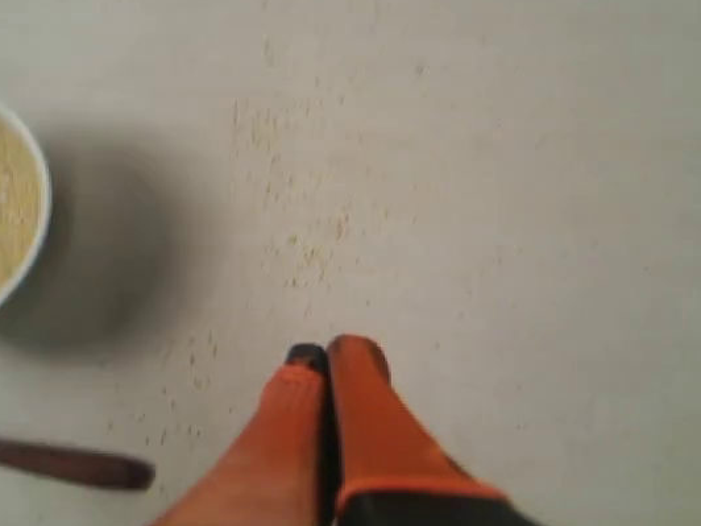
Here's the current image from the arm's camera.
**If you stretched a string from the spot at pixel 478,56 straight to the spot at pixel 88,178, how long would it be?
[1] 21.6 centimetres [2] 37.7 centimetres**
1

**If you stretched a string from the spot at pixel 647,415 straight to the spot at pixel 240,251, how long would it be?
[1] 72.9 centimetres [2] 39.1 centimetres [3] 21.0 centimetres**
3

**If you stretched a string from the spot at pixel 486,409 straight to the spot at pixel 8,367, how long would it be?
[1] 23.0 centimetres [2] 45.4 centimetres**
1

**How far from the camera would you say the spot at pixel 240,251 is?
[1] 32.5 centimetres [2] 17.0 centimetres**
1

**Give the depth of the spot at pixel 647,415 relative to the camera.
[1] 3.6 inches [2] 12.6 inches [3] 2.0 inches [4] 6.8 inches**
2

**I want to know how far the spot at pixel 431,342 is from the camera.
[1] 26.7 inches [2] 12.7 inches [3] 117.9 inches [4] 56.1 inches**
2

